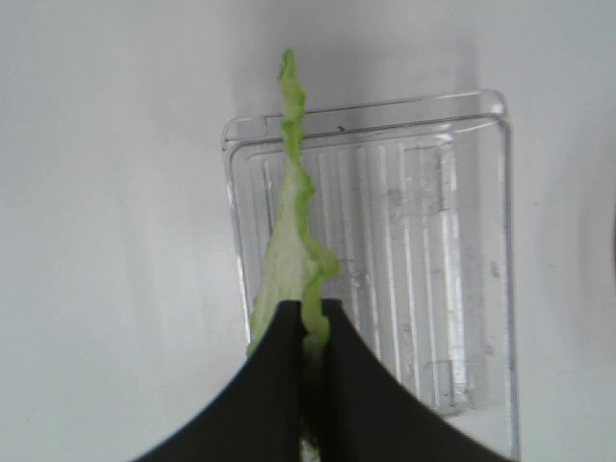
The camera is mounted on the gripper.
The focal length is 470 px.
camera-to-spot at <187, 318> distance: 27.7 centimeters.
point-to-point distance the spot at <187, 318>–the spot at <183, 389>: 4.3 centimeters.
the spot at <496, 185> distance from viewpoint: 28.2 centimeters.
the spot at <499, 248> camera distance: 28.8 centimeters.
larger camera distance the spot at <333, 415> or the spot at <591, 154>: The spot at <591, 154>.
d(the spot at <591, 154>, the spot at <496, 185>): 5.9 centimeters.
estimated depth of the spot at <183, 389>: 28.3 centimeters.
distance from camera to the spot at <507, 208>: 28.4 centimeters.
